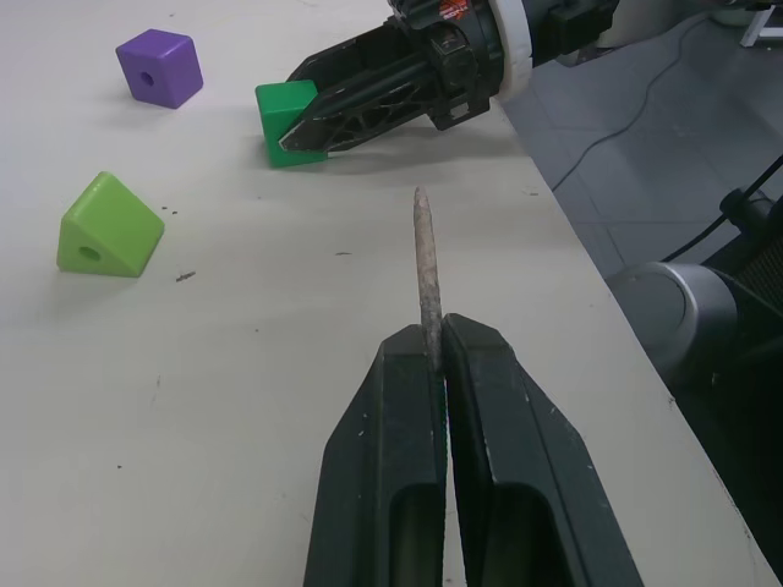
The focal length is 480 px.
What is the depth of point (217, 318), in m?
0.17
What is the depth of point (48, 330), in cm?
16.9
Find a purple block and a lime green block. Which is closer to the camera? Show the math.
Purple block: pixel (159, 60), depth ≈ 24.6 cm
Lime green block: pixel (110, 232), depth ≈ 17.6 cm
Compare the depths: 17.6 < 24.6
Closer to the camera: lime green block
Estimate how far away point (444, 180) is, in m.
0.23
